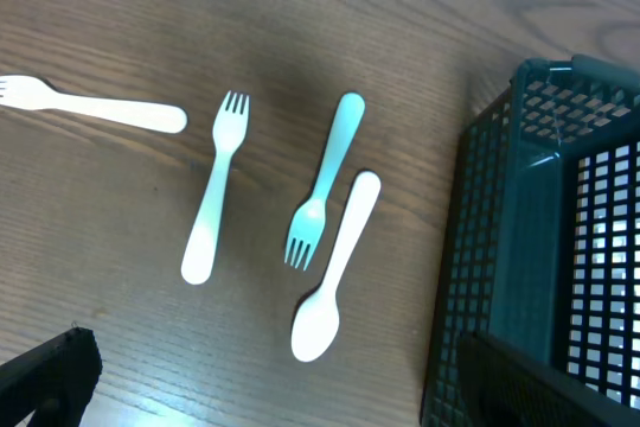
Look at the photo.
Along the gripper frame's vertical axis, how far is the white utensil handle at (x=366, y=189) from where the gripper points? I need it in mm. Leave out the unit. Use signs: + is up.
-50
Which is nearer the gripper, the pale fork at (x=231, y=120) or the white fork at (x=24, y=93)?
pale fork
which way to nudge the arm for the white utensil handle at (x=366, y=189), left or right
right
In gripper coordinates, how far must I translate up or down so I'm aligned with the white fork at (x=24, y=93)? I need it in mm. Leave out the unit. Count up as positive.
26
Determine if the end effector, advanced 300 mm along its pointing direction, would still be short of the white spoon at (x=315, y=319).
No
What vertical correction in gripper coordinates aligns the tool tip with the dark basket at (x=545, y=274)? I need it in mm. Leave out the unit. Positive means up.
-119
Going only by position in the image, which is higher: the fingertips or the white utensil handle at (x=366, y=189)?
The white utensil handle at (x=366, y=189)
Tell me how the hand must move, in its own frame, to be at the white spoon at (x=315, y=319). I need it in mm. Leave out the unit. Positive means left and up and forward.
(-33, -129, 158)
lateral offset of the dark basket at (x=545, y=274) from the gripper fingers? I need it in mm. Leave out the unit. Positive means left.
-234
